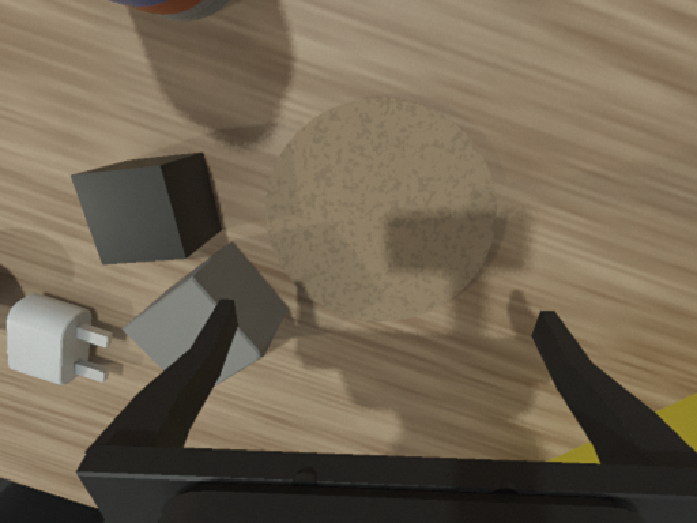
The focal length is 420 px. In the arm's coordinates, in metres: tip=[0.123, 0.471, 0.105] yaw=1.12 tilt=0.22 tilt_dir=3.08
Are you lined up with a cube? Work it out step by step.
Cube: at (149, 207)
Spot straight below the gripper: (388, 251)
Offset right in the picture: about -0.084 m
Offset up in the picture: about 0.023 m
Picture right, in the arm's axes = (cos(yaw), sin(yaw)) = (cos(1.12), sin(1.12)) = (0.436, 0.900)
Picture up, in the arm's axes = (-sin(yaw), cos(yaw)) = (-0.900, 0.436)
Move = offset right * picture right + offset up * picture up = -0.084 * (0.436, 0.900) + 0.023 * (-0.900, 0.436) = (-0.057, -0.066) m
Goal = tip + move = (0.123, 0.471) + (-0.057, -0.066) = (0.066, 0.405) m
Length of the move = sqrt((-0.057)^2 + (-0.066)^2) = 0.087 m
Lined up (within 0.02 m)? 0.087 >= 0.02, so no
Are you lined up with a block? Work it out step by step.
Block: at (198, 301)
Spot straight below the gripper: (388, 251)
Offset right in the picture: about -0.067 m
Offset up in the picture: about -0.010 m
Picture right, in the arm's axes = (cos(yaw), sin(yaw)) = (cos(1.12), sin(1.12)) = (0.436, 0.900)
Picture up, in the arm's axes = (-sin(yaw), cos(yaw)) = (-0.900, 0.436)
Move = offset right * picture right + offset up * picture up = -0.067 * (0.436, 0.900) + (-0.010) * (-0.900, 0.436) = (-0.020, -0.065) m
Goal = tip + move = (0.123, 0.471) + (-0.020, -0.065) = (0.103, 0.406) m
Length of the move = sqrt((-0.020)^2 + (-0.065)^2) = 0.068 m
Lined up (within 0.02 m)? 0.068 >= 0.02, so no
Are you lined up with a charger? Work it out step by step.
Charger: at (53, 339)
Spot straight below the gripper: (388, 251)
Offset right in the picture: about -0.149 m
Offset up in the picture: about -0.046 m
Picture right, in the arm's axes = (cos(yaw), sin(yaw)) = (cos(1.12), sin(1.12)) = (0.436, 0.900)
Picture up, in the arm's axes = (-sin(yaw), cos(yaw)) = (-0.900, 0.436)
Move = offset right * picture right + offset up * picture up = -0.149 * (0.436, 0.900) + (-0.046) * (-0.900, 0.436) = (-0.024, -0.154) m
Goal = tip + move = (0.123, 0.471) + (-0.024, -0.154) = (0.099, 0.317) m
Length of the move = sqrt((-0.024)^2 + (-0.154)^2) = 0.156 m
Lined up (within 0.02 m)? 0.156 >= 0.02, so no
